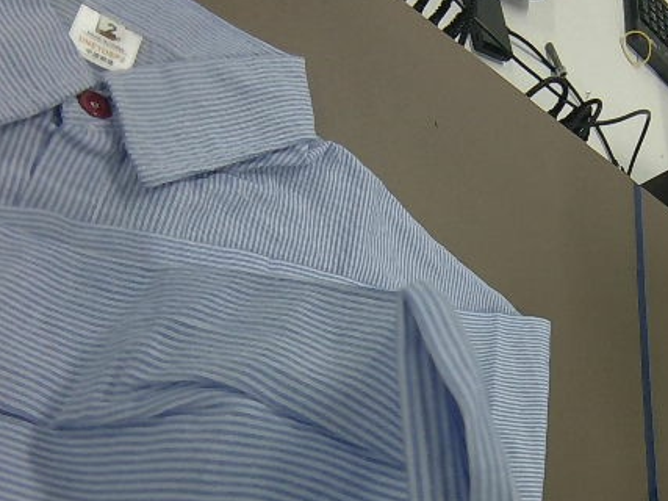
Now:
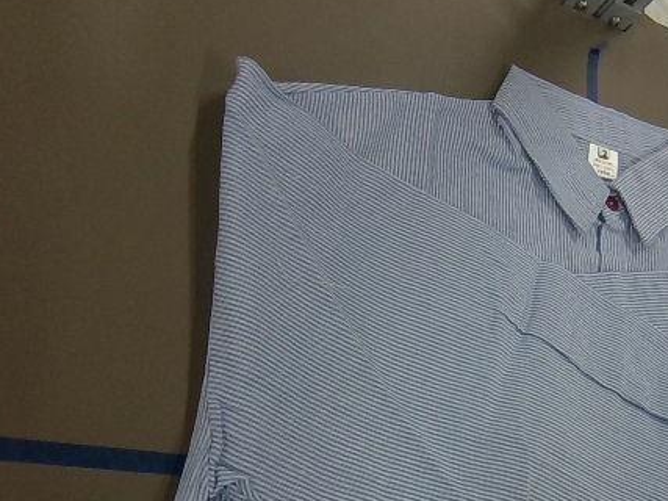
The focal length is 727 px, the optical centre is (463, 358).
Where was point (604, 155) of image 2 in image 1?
[110, 33]
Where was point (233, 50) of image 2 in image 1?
out of view
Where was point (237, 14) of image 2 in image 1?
out of view
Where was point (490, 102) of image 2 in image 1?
out of view
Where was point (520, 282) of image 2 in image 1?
out of view
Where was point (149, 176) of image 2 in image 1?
out of view
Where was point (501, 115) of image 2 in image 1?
out of view
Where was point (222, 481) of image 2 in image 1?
out of view
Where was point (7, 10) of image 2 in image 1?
out of view
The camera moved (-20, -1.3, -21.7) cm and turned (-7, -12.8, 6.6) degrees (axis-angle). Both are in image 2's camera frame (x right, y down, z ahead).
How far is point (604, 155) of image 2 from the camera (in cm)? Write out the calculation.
Match in image 1: (110, 33)
Lens distortion: small
Without the rotation = (110, 33) rotated by (7, 12.8, -6.6) degrees = (242, -13)
Shift in x = 242 - 604 = -362 px
Pixels from centre = 242 - 463 = -221 px
Depth = (focal length * move right - pixels from centre * move ahead) / shift = (727 * (-20) - (-221) * (-21.7)) / (-362) = (-14540 - 4795.7) / (-362) = -19335.7 / (-362) = 53.4 cm
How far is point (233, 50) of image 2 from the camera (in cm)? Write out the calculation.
Match in image 1: out of view, so can't triangulate
Depth: about 41.4 cm
